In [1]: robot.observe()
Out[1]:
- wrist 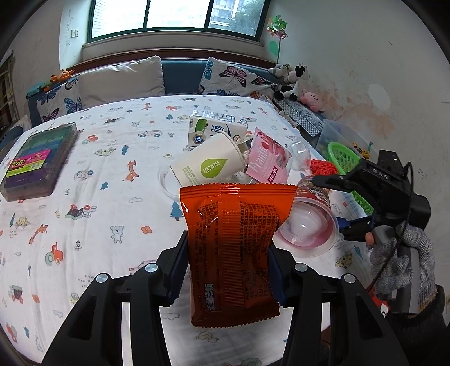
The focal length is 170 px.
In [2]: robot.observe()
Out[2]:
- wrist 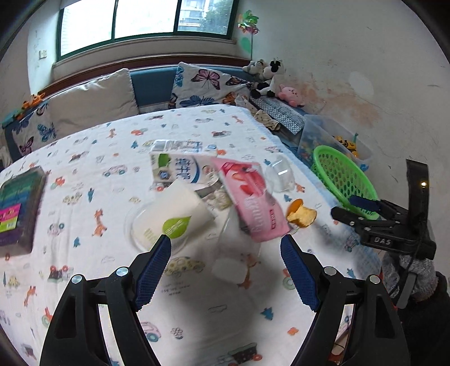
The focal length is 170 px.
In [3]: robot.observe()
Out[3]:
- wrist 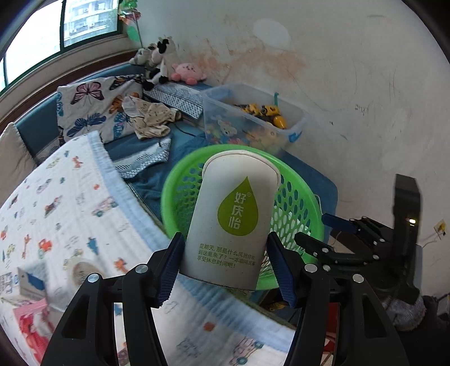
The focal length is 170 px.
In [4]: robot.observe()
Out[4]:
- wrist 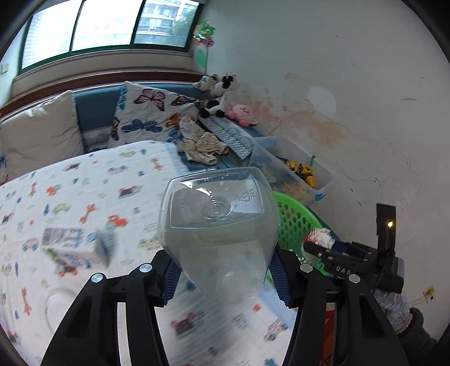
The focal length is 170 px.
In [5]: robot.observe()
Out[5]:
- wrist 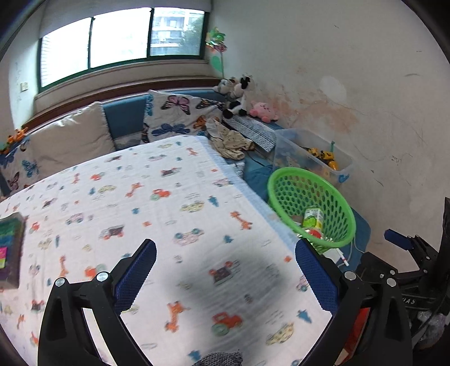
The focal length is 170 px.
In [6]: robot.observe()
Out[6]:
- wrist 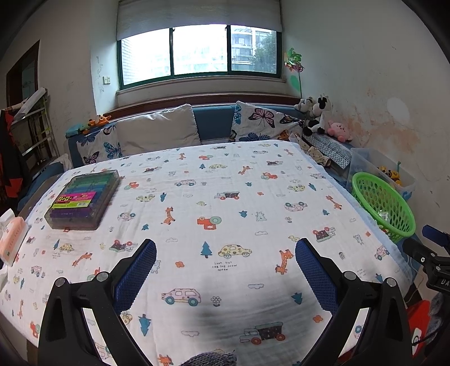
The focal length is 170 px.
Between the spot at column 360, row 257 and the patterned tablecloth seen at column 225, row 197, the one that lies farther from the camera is the patterned tablecloth seen at column 225, row 197.
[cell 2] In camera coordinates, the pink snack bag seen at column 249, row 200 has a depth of 18.5 cm.
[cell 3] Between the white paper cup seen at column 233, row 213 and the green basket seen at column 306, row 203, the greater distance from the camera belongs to the green basket.
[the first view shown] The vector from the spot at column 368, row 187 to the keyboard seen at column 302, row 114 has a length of 115.2 cm.
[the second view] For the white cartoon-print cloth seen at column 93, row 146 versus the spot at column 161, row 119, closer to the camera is the white cartoon-print cloth seen at column 93, row 146.
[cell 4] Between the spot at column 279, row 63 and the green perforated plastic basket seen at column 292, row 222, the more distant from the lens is the spot at column 279, row 63.
